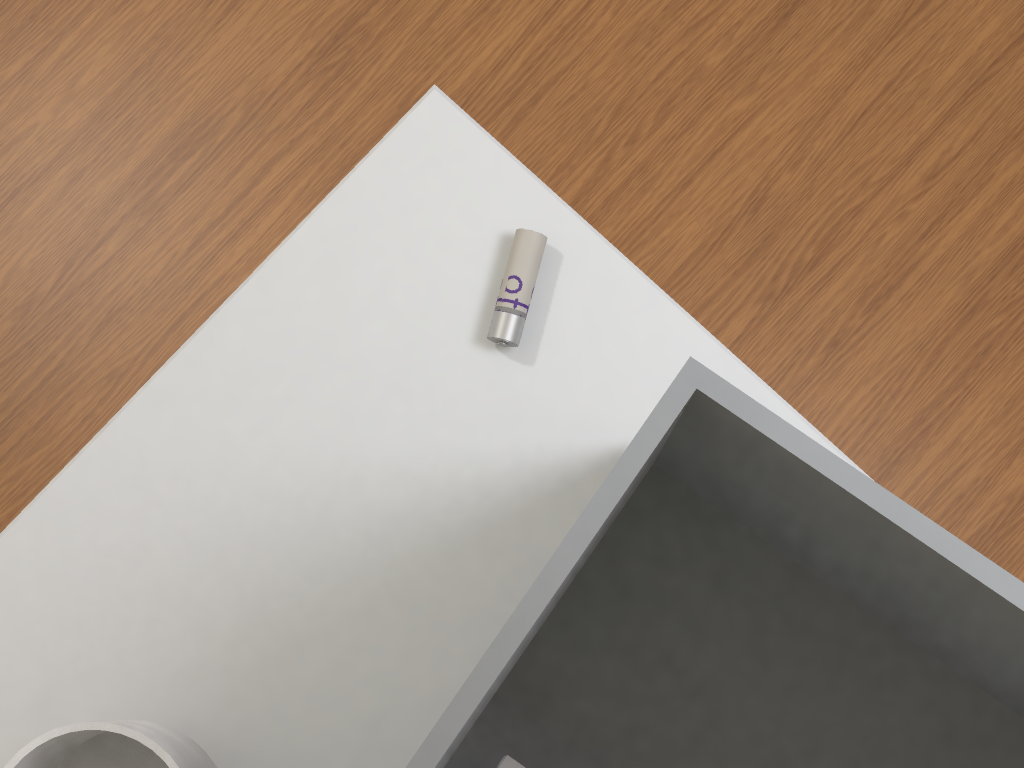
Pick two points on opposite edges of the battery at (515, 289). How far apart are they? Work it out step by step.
Actual size ≈ 5.2 cm
Edge pixels: (501, 345), (532, 230)
Apparent size = √((532 - 501)² + (345 - 230)²) = 119 px
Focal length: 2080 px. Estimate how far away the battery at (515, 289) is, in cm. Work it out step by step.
Distance = focal length × actual size / apparent size = 2080 × 5.2 / 119 = 90.9 cm
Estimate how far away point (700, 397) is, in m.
0.695
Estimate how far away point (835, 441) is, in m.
1.539
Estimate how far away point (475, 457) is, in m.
0.903
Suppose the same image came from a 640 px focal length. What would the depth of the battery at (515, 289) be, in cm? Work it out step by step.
Distance = focal length × actual size / apparent size = 640 × 5.2 / 119 = 28.0 cm
